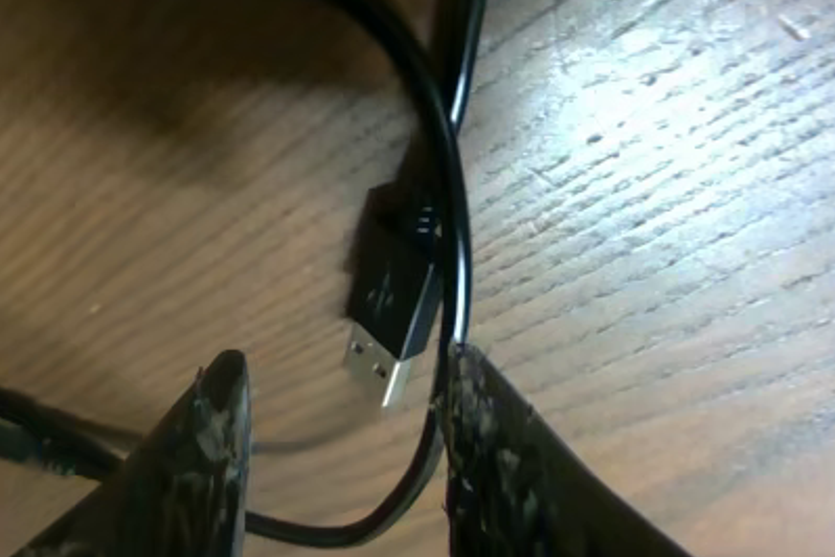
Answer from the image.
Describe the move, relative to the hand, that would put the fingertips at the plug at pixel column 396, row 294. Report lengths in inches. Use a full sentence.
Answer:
Getting the fingertips onto the plug at pixel column 396, row 294 requires moving 0.4in to the right, 0.3in up and 0.9in forward.
